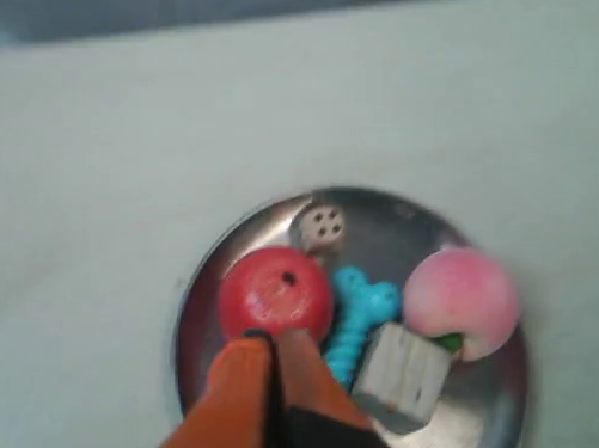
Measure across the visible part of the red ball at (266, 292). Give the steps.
Physical size ≈ 7.9 cm
Opposite edges: (219, 291), (333, 294)
Apparent size = √((333 - 219)² + (294 - 291)²) = 114 px
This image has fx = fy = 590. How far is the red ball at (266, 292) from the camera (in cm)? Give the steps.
Depth = focal length × physical size / apparent size = 590 × 7.9 / 114 = 40.9 cm
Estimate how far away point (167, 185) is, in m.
0.497
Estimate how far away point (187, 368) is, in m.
0.420
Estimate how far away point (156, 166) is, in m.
0.503
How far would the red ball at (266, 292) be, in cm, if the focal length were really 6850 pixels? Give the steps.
Depth = focal length × physical size / apparent size = 6850 × 7.9 / 114 = 474.7 cm
